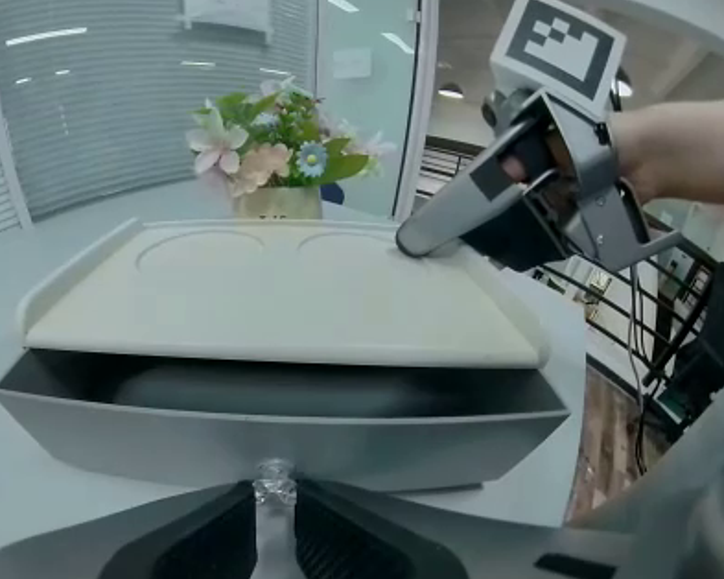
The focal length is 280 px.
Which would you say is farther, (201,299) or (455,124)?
(455,124)

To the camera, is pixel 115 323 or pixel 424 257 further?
pixel 424 257

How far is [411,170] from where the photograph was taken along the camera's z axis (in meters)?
2.062

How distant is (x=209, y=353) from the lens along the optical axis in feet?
0.285

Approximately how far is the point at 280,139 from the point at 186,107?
0.711m

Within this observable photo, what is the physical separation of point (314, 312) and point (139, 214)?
0.549 m

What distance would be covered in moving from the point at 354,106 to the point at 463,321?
85.27 inches

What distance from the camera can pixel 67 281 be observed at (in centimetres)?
9.3

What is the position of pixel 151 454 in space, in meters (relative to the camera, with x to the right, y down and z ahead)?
(-0.087, 0.070, 0.081)

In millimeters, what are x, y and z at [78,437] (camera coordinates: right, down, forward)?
(-125, 64, 70)

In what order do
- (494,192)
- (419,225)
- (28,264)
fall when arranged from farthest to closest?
(28,264), (419,225), (494,192)

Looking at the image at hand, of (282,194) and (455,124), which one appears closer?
(282,194)

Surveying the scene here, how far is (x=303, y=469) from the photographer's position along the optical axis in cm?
10.0

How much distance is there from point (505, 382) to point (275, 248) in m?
0.155

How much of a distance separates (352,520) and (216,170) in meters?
0.314

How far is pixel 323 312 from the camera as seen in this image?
118 mm

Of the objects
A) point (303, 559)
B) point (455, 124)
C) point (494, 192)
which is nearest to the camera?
point (303, 559)

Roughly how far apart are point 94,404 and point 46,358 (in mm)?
60

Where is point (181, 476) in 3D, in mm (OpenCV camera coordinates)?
(-79, 86, 90)

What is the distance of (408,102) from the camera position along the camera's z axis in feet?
6.098

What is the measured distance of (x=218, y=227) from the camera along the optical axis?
18.7cm

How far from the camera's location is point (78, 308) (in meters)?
0.085

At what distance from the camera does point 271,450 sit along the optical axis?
0.303 ft
